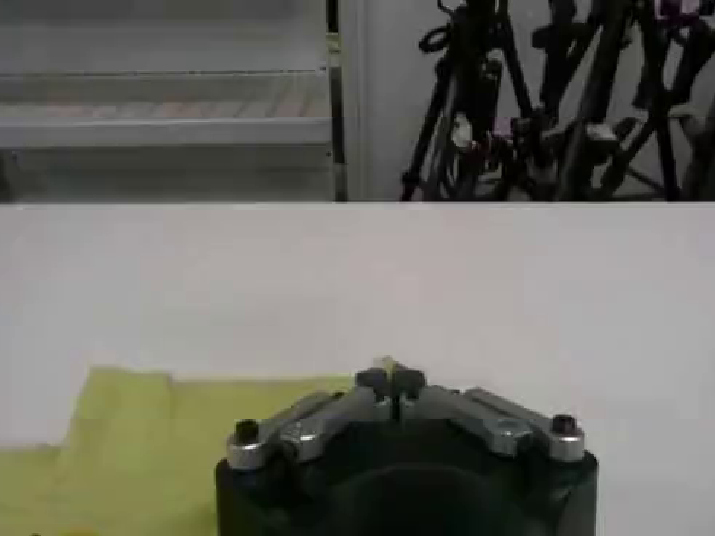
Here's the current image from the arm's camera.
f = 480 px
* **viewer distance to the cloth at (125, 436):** 0.206 m.
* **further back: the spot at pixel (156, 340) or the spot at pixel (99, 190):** The spot at pixel (99, 190).
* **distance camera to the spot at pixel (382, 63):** 1.224 m.
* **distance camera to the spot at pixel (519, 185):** 1.011 m.
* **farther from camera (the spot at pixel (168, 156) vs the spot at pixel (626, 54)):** The spot at pixel (168, 156).
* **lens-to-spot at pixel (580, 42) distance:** 0.875 m.
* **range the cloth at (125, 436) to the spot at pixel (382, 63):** 1.186 m.
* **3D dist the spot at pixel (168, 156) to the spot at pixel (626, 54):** 1.103 m.
